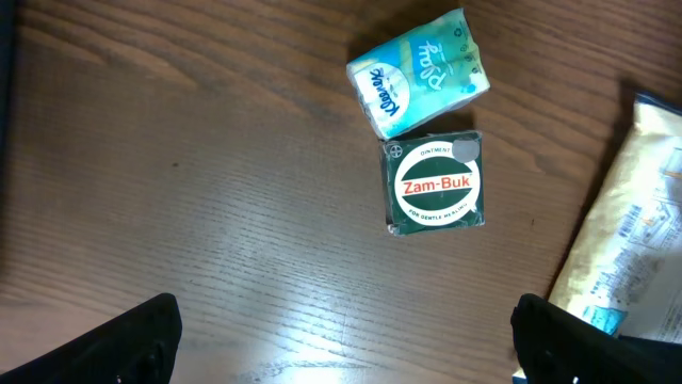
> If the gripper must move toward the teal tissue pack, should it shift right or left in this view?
Right.
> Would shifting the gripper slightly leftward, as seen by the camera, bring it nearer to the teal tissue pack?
No.
